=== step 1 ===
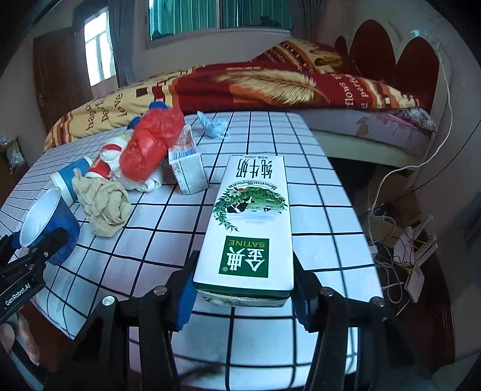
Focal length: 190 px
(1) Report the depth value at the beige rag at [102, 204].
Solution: ~0.17 meters
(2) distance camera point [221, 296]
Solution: ~0.09 meters
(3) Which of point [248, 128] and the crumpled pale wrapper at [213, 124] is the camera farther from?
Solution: point [248, 128]
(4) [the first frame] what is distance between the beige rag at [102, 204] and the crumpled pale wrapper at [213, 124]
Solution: ~0.23 meters
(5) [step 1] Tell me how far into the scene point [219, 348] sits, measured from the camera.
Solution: ~0.10 meters
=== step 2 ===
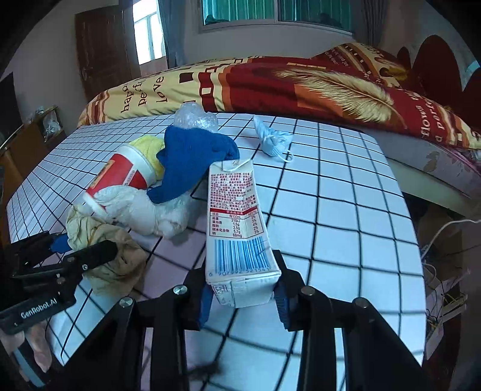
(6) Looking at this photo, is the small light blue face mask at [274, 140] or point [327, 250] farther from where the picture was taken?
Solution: the small light blue face mask at [274, 140]
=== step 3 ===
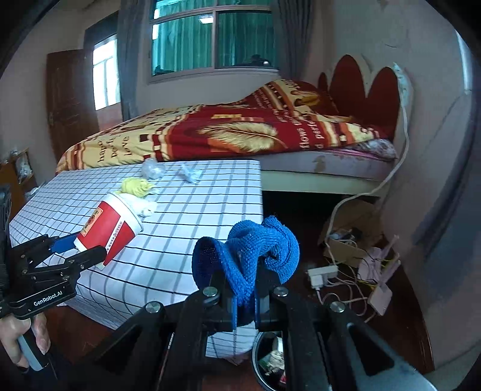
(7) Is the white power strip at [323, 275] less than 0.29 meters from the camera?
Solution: no
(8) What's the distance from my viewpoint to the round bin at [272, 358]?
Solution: ~0.34 meters
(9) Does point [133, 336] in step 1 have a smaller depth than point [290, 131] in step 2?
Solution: yes
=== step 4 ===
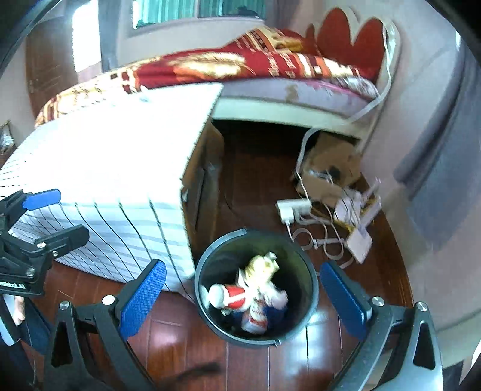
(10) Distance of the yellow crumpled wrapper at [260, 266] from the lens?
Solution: ~0.42 meters
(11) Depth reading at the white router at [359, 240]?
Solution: ~0.62 meters
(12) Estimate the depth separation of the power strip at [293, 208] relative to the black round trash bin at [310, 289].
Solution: ~0.37 meters
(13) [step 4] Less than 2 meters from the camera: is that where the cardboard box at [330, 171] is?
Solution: yes
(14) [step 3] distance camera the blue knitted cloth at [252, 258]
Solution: ~0.09 meters
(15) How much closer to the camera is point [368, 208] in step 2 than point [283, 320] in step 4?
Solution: 0.21 meters
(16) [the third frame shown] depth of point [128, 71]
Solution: ~1.43 meters
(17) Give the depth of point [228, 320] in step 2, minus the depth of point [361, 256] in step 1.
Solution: -0.03 meters
